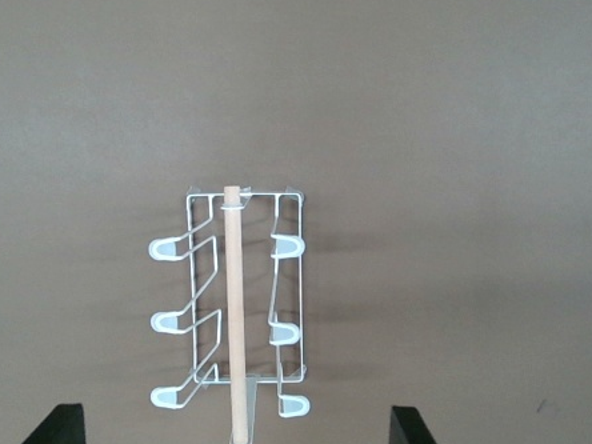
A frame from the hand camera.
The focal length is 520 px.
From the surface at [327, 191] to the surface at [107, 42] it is 30.4 cm.
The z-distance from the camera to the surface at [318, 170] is 60.6 cm.
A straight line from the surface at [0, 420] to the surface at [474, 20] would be 74.6 cm long.
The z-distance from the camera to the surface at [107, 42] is 58.3 cm.
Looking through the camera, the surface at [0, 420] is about 62.2 cm away.
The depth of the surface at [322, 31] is 59.0 cm.
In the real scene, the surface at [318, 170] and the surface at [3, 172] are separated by 37.1 cm, point to point.
